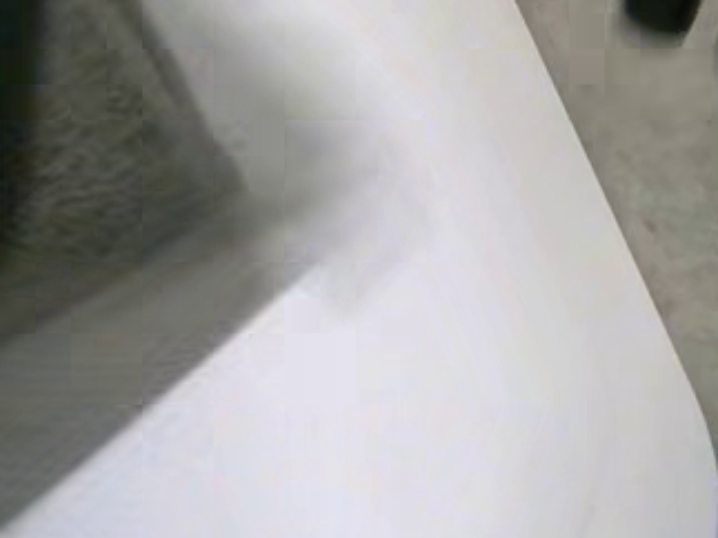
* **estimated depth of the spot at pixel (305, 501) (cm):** 22.6
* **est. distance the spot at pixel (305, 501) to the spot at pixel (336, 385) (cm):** 3.8
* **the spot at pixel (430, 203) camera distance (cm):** 34.7
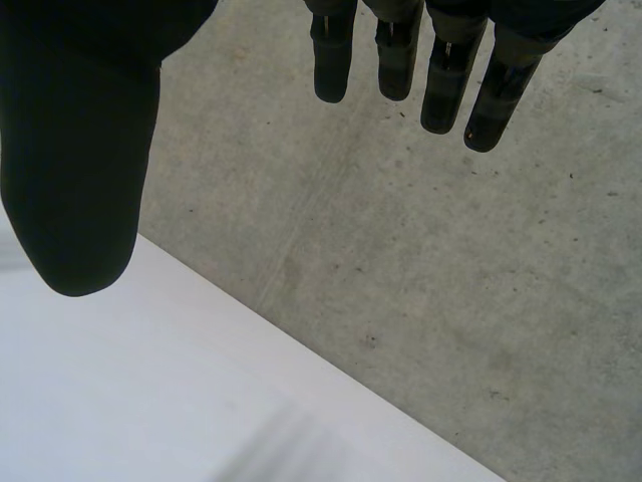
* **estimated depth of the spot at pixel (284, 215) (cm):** 70.8
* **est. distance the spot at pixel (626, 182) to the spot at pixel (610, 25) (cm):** 21.8
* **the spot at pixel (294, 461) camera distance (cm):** 44.3
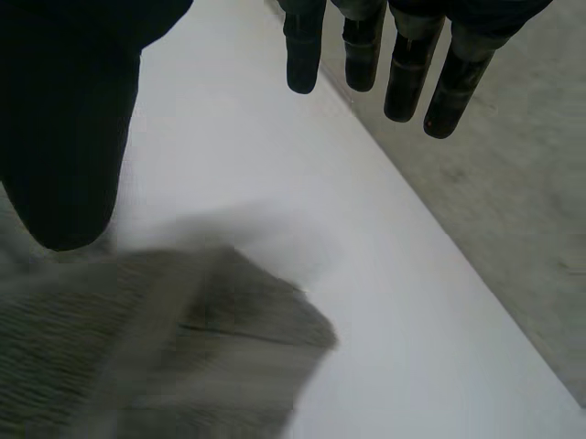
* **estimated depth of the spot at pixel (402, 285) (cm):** 44.7
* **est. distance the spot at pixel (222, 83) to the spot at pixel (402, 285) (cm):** 33.7
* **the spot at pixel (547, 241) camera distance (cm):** 53.9
